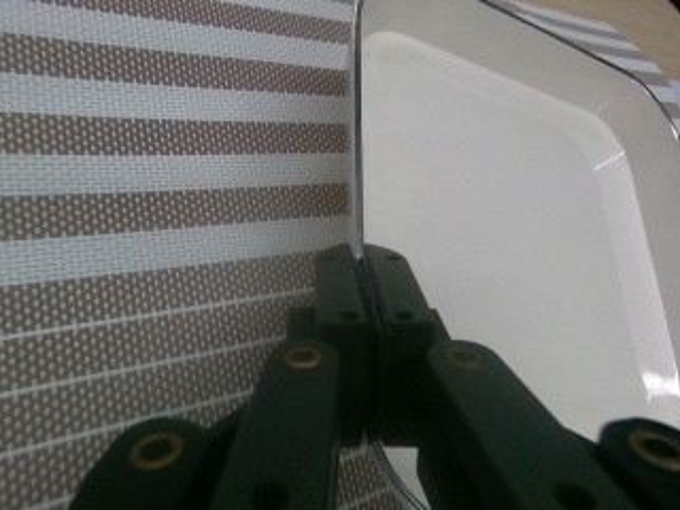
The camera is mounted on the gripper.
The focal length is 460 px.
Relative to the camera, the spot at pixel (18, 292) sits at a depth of 0.10 meters.
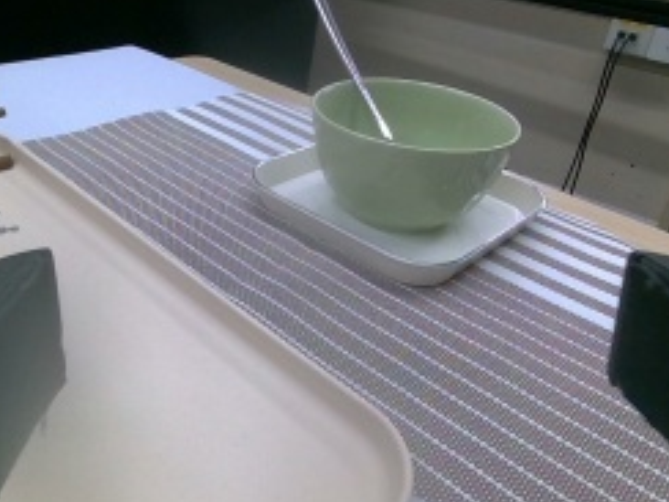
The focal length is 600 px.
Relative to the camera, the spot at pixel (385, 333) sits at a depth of 0.29 meters.
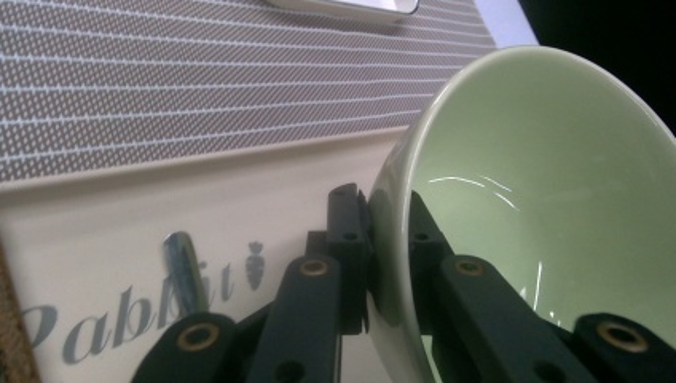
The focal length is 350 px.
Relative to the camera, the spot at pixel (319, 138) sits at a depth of 0.18 meters.
